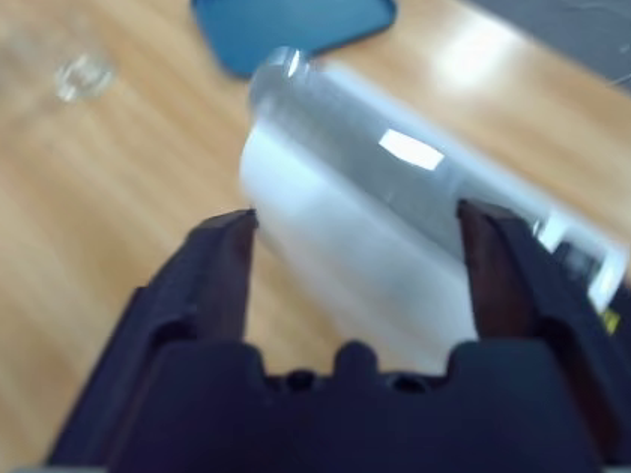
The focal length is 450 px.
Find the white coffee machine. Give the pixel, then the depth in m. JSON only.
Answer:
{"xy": [415, 216], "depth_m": 0.206}

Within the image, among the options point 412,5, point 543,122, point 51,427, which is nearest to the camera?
point 51,427

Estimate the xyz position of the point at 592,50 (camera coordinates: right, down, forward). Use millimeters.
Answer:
(962, -649, 1474)

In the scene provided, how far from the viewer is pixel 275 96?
234 mm

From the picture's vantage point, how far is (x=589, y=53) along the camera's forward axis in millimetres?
1468

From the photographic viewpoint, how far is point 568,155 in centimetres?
45.8

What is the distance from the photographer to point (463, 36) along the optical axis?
538 mm

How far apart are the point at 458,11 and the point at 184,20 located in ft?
1.156

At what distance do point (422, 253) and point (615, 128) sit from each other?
404 mm

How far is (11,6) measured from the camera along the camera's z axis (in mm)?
628

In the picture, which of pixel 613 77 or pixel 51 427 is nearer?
pixel 51 427

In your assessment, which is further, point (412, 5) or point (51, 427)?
point (412, 5)

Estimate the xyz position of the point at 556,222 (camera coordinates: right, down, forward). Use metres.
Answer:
(0.112, -0.006, 0.199)

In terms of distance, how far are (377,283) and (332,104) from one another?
0.311ft

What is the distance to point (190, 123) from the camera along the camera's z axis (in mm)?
519

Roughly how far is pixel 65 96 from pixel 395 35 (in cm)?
40.2

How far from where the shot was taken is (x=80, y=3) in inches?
24.31

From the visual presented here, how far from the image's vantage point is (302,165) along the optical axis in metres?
0.229
